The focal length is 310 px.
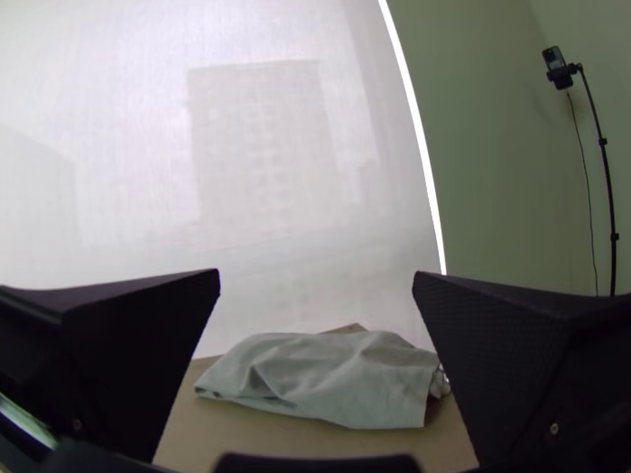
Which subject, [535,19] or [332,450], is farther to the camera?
[535,19]

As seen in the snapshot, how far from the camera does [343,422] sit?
303 mm

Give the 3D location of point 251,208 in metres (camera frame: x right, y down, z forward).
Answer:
(-0.126, -0.053, 0.600)

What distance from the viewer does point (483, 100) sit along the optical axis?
77.8 cm

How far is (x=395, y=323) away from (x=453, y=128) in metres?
0.526

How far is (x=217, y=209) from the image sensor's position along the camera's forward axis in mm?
581

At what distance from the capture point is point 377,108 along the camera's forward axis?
67.5cm

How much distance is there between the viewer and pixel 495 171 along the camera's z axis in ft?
2.579

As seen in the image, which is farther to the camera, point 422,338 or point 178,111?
point 422,338

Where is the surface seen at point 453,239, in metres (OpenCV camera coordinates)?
(0.351, 0.015, 0.738)

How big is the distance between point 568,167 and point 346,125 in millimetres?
1016

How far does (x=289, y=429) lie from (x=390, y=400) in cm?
12.2

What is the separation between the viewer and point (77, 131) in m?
0.483

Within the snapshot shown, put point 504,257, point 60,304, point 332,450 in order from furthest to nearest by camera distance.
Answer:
point 504,257
point 332,450
point 60,304

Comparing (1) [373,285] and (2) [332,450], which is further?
(1) [373,285]

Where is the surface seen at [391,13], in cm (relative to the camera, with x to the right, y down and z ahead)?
(21.6, -61.7, 68.5)

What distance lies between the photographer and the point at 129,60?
0.505m

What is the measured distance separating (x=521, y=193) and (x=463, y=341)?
983mm

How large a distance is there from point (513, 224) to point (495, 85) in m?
0.456

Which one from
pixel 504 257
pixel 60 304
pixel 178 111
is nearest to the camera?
pixel 60 304

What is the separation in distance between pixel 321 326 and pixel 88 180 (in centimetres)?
57.6

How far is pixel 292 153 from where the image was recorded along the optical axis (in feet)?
2.033

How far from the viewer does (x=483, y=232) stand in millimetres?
770
